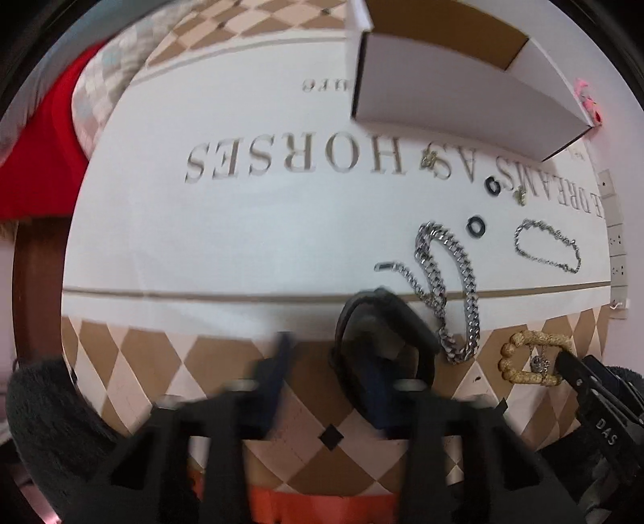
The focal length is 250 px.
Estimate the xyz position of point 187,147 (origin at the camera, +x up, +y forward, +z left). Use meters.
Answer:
(0.089, 0.139, 0.096)

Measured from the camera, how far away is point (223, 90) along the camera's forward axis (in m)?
0.14

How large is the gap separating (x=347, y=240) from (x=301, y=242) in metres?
0.03

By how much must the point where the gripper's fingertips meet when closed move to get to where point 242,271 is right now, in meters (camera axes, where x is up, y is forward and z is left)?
(0.036, 0.000, 0.044)

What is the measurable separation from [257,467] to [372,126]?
0.23 metres

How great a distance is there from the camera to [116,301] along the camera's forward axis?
13.0cm

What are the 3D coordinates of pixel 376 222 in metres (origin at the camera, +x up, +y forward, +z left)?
(0.028, 0.133, -0.030)

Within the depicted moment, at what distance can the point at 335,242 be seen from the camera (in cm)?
13.2

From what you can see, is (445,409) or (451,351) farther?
(451,351)

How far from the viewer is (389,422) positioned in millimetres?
62

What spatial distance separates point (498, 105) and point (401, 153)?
0.08 meters

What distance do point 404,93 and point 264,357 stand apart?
0.17 m

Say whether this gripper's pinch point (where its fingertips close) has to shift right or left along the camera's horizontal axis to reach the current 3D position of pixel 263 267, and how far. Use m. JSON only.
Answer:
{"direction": "left", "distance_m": 0.032}

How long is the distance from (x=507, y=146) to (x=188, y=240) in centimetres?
23.9

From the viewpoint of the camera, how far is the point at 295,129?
13.9cm

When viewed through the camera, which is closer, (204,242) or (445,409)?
(445,409)

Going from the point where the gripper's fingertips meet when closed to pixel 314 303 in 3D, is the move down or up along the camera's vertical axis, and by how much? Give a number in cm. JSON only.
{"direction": "up", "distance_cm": 1.9}

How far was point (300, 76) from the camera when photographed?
0.14 metres

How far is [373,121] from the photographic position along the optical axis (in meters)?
0.14

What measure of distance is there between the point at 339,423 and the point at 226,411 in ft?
0.28

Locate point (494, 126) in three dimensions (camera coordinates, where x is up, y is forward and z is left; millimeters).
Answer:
(101, 117, -118)

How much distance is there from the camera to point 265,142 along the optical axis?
13.8 centimetres

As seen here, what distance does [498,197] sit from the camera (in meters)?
0.13

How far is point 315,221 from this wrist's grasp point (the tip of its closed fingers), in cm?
6.3
